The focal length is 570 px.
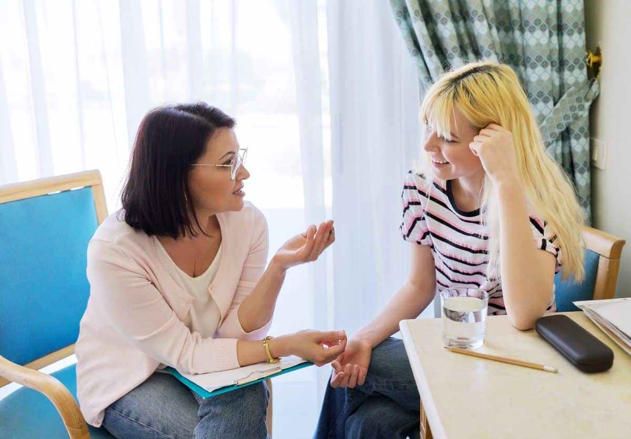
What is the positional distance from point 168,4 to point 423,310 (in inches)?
52.6

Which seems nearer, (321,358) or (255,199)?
(321,358)

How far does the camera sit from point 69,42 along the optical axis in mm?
2021

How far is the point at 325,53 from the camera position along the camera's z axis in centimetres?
201

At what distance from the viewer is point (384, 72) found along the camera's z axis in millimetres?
2014

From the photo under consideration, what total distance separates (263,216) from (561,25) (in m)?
1.13

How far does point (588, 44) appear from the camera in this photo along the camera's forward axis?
6.00 feet

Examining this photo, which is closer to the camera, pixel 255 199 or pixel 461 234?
pixel 461 234

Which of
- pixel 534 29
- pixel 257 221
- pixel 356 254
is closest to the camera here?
pixel 257 221

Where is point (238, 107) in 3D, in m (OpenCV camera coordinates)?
(-0.27, -0.40, 2.04)

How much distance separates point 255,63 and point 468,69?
3.01 feet

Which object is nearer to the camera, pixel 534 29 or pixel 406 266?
pixel 534 29

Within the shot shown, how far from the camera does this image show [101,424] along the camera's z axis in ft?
4.23

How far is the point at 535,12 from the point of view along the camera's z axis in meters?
1.78

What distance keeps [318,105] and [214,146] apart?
30.6 inches

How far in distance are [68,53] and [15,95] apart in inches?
10.2

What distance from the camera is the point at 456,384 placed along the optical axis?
0.86 m

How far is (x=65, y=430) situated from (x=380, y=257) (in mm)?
1209

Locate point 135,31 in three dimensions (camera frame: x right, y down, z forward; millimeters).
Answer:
(-624, -653, 1975)

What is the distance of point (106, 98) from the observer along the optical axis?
6.74 ft

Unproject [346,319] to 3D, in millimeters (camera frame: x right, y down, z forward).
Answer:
(117, 380, 2164)

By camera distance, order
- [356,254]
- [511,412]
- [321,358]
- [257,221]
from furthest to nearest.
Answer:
[356,254] > [257,221] > [321,358] > [511,412]

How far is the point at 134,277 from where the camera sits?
1.24 m
